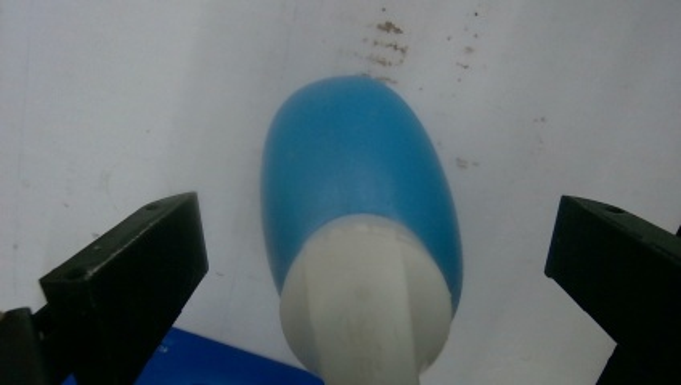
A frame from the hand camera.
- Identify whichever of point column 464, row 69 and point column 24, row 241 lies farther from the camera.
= point column 24, row 241
